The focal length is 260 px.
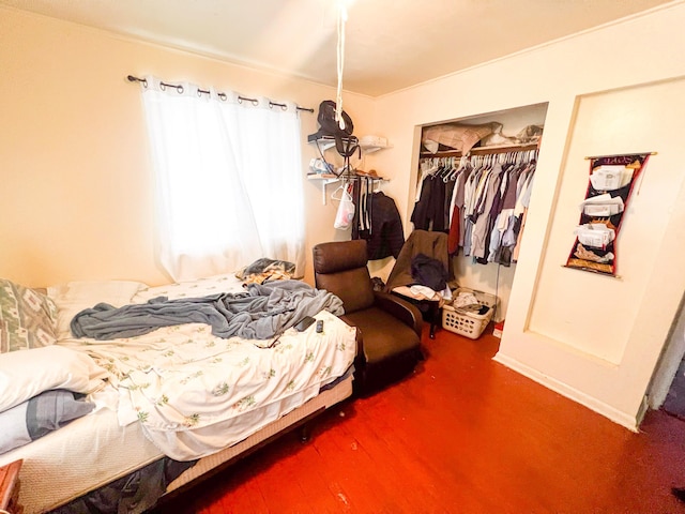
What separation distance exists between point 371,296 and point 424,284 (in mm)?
622

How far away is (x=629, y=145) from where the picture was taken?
1.62 m

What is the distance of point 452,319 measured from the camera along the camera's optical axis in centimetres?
275

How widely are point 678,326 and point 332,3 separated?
2.74m

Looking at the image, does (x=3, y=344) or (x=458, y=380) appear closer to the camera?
(x=3, y=344)

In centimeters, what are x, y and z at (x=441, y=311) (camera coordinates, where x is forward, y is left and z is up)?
(280, -105, -57)

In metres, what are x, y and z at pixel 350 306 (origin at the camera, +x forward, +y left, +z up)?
(2.29, -0.07, -0.43)

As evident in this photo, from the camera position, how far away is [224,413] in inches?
45.8

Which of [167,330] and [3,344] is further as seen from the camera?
[167,330]

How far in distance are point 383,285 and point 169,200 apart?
226cm

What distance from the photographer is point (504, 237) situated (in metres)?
2.28

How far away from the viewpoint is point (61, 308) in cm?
159

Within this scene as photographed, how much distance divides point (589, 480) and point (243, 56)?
350cm

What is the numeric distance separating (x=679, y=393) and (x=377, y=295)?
2263 mm

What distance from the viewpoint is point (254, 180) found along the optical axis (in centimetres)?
238

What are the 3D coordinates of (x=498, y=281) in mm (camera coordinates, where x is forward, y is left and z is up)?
(2830, -1669, -258)

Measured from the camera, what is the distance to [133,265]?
6.72 ft

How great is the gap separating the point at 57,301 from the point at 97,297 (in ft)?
0.61

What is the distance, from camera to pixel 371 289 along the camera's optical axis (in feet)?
7.99

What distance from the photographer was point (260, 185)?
7.95 ft

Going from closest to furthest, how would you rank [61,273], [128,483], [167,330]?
[128,483] < [167,330] < [61,273]

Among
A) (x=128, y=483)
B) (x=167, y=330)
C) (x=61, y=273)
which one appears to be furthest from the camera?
(x=61, y=273)

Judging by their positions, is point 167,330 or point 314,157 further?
point 314,157
